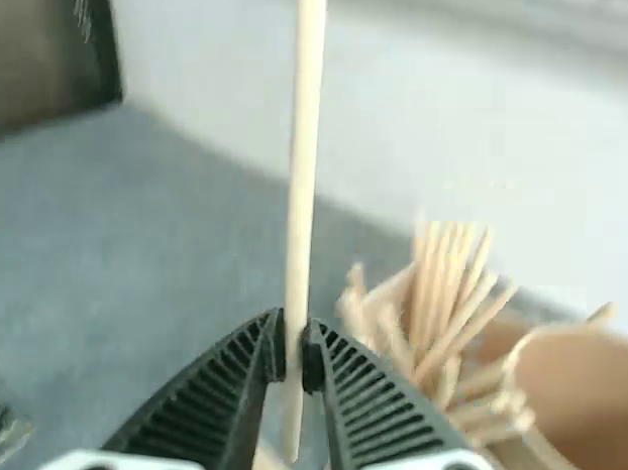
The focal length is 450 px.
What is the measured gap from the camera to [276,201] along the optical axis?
0.553 metres

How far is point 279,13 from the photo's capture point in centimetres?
47.5

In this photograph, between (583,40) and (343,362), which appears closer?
(343,362)

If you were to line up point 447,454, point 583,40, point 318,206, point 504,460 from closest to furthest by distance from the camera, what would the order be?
1. point 447,454
2. point 504,460
3. point 583,40
4. point 318,206

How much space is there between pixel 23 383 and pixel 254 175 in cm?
34.3

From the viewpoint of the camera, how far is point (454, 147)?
16.99 inches

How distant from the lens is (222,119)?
0.600 metres

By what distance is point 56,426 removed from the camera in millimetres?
316

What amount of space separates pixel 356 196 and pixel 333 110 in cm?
10.1

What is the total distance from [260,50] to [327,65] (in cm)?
8.9

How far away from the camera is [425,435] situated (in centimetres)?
8.4

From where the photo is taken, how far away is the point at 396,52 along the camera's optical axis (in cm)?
42.2

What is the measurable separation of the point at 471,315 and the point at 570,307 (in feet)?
0.860

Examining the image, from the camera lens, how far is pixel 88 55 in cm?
63.7

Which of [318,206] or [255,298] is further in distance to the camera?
[318,206]

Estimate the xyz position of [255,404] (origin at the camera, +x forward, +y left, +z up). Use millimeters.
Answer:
(102, 13, -38)

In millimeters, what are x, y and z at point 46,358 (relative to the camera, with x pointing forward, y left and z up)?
(358, 207, -96)
